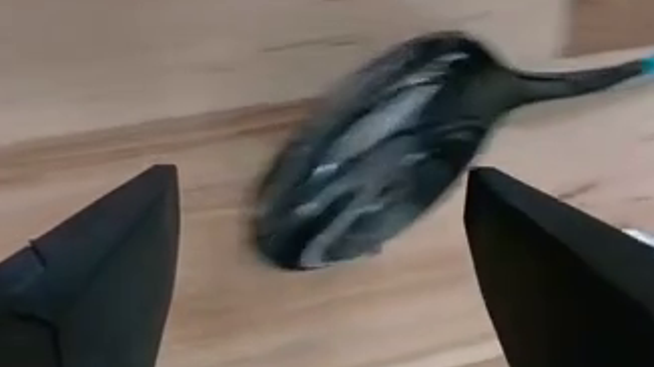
Vertically, in the tool's frame, how far is it from the tool tip's line to the blue-handled spoon located at (380,141)? Answer: Up by 0.007 m
What forward advance puts the fingertips level with the blue-handled spoon located at (380,141)? Answer: 0.010 m
side-to-side offset of the blue-handled spoon located at (380,141) from fingertips Answer: Right by 0.009 m
